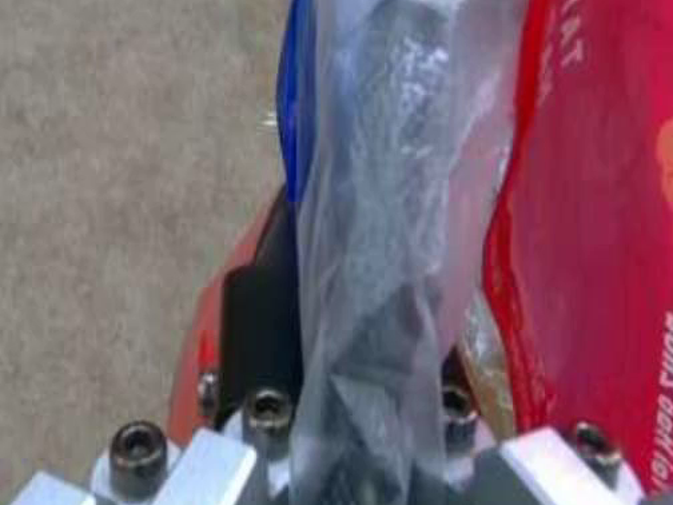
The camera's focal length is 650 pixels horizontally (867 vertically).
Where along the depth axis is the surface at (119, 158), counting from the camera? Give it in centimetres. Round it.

62 centimetres

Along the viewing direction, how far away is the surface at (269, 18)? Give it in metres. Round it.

0.79 metres

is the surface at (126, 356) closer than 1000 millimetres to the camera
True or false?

true

